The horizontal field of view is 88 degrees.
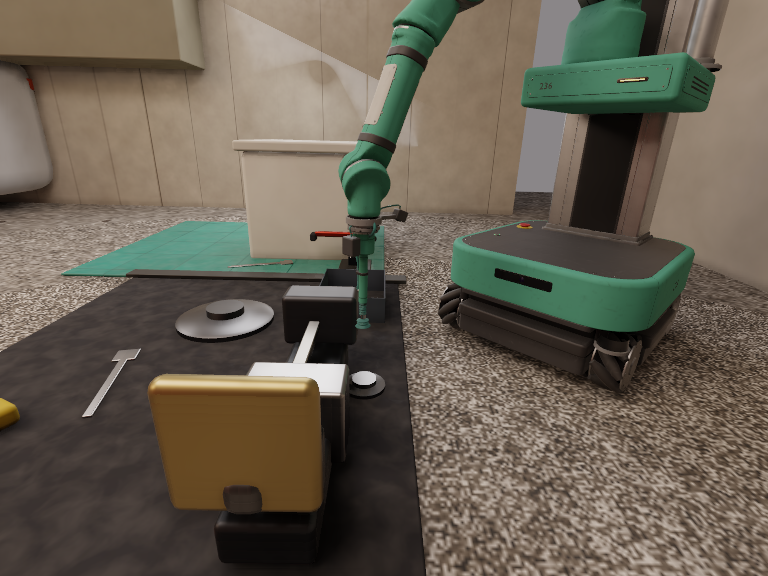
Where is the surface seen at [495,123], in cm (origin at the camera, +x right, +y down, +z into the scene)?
(76.6, -113.0, 275.3)

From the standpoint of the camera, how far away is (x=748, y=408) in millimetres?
840

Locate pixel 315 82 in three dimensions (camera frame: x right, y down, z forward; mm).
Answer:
(-456, -1367, 2664)

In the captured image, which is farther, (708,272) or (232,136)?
(232,136)

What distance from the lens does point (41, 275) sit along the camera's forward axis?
149.3 cm

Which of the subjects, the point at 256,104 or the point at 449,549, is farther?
the point at 256,104

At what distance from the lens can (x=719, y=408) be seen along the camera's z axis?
2.749 ft

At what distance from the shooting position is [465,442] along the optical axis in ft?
2.379

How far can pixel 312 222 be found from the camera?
1.665 metres

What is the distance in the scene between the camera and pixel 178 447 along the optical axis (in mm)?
384

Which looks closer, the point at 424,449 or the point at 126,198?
the point at 424,449

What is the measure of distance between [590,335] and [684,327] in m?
0.560

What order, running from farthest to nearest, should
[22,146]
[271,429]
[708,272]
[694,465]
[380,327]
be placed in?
[22,146]
[708,272]
[380,327]
[694,465]
[271,429]

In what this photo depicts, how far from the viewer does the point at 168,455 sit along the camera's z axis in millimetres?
387

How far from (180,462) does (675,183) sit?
7.932ft

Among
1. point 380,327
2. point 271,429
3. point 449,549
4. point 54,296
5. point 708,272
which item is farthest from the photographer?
point 708,272

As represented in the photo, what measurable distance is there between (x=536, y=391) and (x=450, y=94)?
2.371 m

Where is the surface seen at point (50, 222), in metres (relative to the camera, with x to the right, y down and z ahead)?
(-1.948, -0.383, 2.341)

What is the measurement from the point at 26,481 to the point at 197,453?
442 millimetres

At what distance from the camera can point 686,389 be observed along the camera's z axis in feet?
2.954

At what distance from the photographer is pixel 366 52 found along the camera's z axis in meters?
2.603

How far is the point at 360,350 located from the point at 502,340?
35.4cm

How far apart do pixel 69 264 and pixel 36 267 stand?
0.347ft
